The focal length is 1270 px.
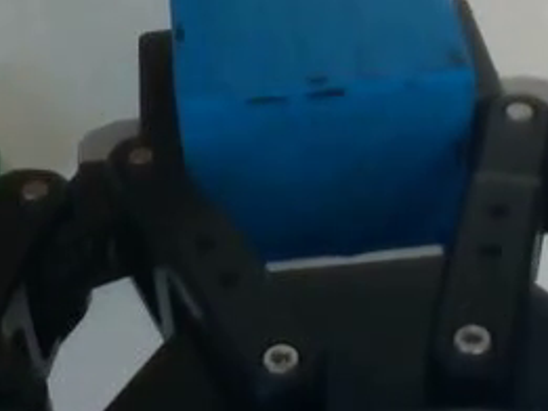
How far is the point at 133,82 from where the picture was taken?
49.0cm

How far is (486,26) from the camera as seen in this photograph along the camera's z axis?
0.502 meters

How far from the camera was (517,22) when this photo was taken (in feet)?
1.652

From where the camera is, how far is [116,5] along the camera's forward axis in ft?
1.535

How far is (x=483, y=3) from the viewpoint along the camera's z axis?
19.51 inches

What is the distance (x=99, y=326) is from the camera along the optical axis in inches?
22.34

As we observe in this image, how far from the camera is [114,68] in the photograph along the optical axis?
484 mm

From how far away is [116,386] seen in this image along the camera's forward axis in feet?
1.949
